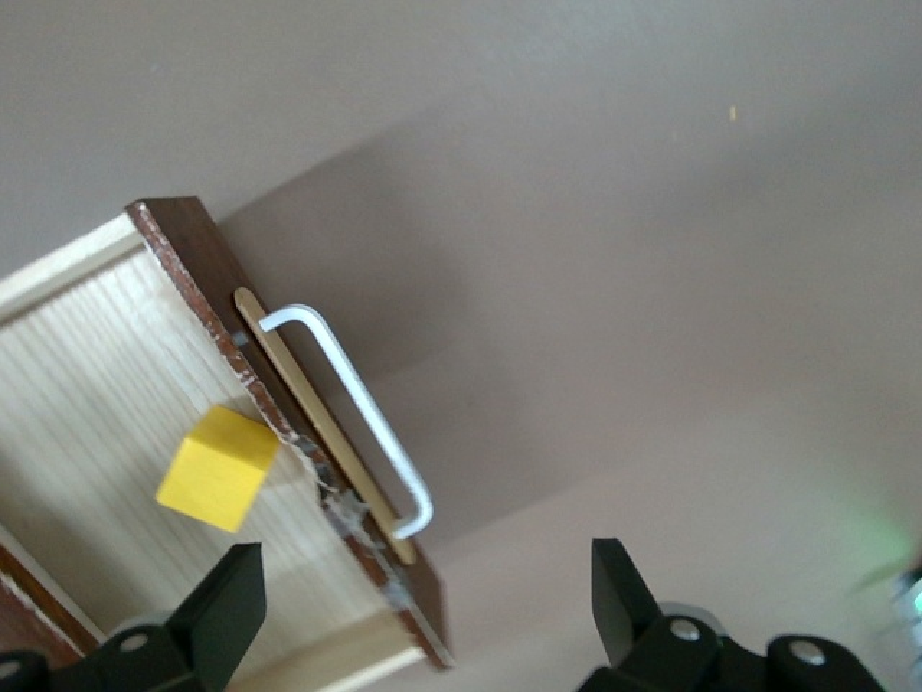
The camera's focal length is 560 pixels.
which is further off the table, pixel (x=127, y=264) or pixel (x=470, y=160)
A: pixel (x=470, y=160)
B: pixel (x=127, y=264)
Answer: B
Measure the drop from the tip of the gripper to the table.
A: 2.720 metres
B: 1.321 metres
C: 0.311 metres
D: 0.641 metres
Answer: C
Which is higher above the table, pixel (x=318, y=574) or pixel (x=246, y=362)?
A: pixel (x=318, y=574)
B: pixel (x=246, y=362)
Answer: B
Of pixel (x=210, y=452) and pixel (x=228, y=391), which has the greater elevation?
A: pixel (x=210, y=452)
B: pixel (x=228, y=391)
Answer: A
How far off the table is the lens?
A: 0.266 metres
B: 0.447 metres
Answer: B
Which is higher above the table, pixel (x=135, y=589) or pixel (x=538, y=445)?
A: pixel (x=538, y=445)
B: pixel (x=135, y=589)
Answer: B
